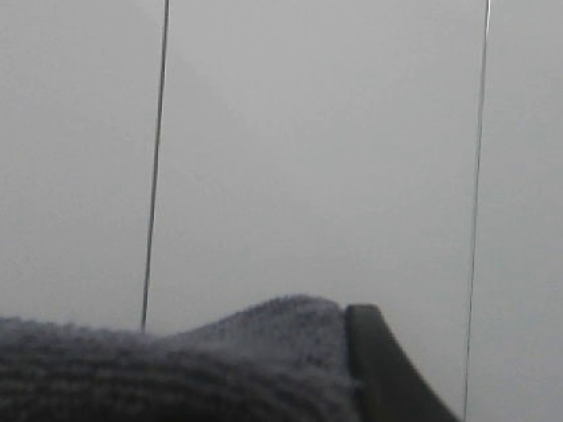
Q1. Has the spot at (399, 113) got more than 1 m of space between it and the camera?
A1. No

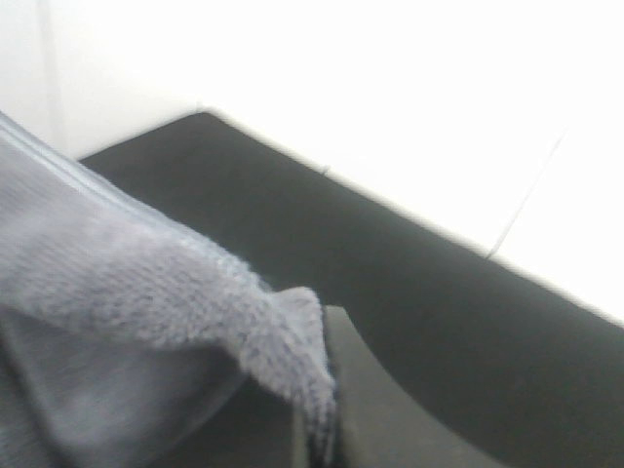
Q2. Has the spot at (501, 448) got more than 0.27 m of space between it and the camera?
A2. Yes

